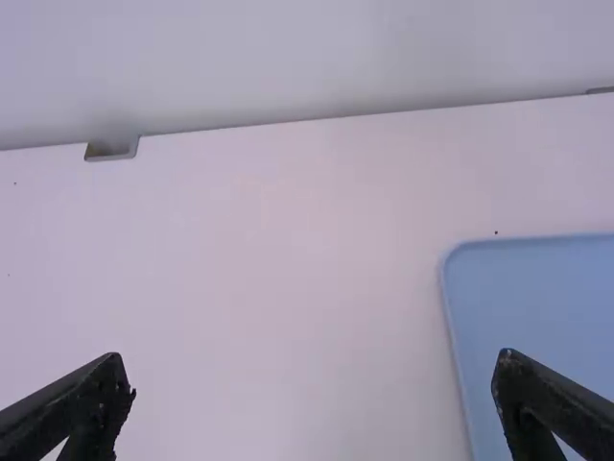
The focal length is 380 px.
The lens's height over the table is 33.0 cm.
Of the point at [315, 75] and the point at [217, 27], the point at [315, 75] is lower.
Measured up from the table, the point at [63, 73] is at 7.9 cm.
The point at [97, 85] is 6.1 cm above the table.
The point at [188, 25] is 11.4 cm above the table.
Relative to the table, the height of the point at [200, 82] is 4.9 cm.
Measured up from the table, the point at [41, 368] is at 0.0 cm.
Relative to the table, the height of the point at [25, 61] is 9.6 cm.
